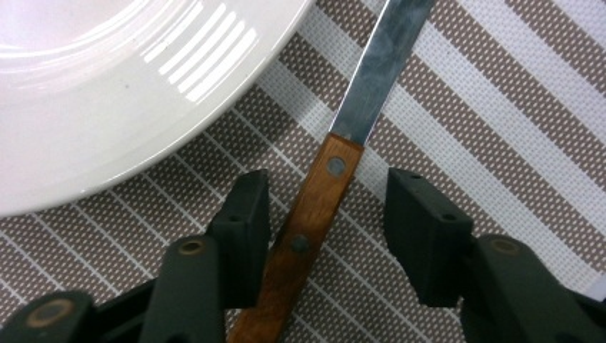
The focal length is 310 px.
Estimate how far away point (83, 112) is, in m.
0.091
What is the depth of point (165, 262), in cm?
6.0
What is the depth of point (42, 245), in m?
0.114
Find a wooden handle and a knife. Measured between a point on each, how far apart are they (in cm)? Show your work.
Wooden handle: pixel (295, 249), depth ~ 9.3 cm
Knife: pixel (262, 320), depth ~ 9.5 cm
Offset across the image ~ 2.5 cm
Depth offset = 9.5 - 9.3 = 0.2 cm
Total distance = sqrt(offset across the image**2 + depth offset**2) = sqrt(2.5**2 + 0.2**2) = 2.5 cm
